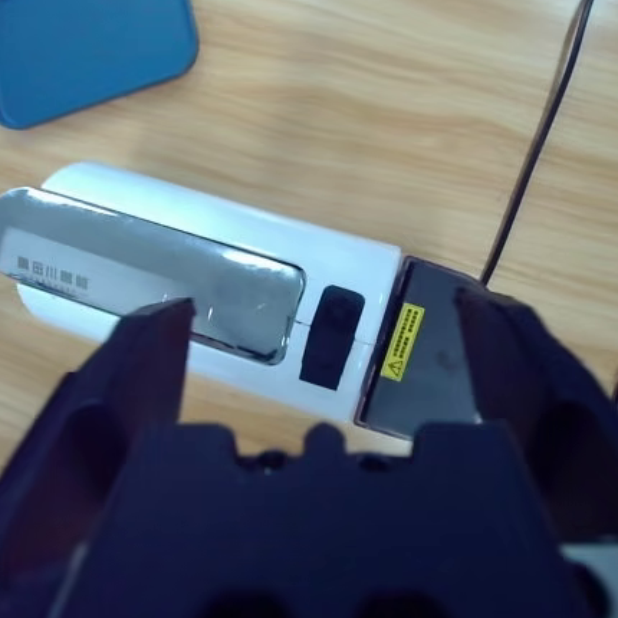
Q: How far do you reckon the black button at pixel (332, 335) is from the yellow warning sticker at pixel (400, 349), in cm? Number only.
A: 6.6
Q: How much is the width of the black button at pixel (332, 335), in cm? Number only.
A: 2.1
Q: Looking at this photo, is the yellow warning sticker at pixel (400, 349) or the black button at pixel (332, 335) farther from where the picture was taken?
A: yellow warning sticker
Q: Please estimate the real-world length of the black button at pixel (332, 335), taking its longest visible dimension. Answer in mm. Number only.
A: 48
